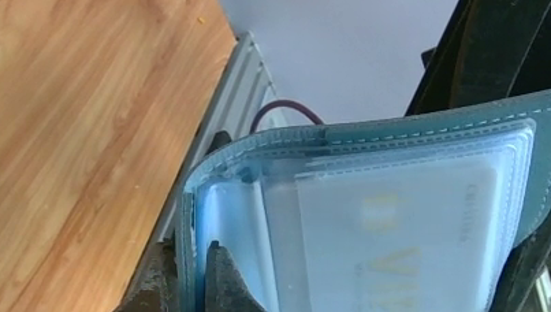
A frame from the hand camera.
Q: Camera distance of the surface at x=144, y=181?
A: Roughly 43.3 centimeters from the viewpoint.
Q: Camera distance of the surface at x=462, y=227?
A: Roughly 16.1 centimeters from the viewpoint.
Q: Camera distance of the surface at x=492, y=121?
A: Roughly 14.2 centimeters from the viewpoint.
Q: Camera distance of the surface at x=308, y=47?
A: Roughly 74.7 centimeters from the viewpoint.
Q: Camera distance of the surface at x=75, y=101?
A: Roughly 37.6 centimeters from the viewpoint.
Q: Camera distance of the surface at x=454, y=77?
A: Roughly 21.4 centimeters from the viewpoint.
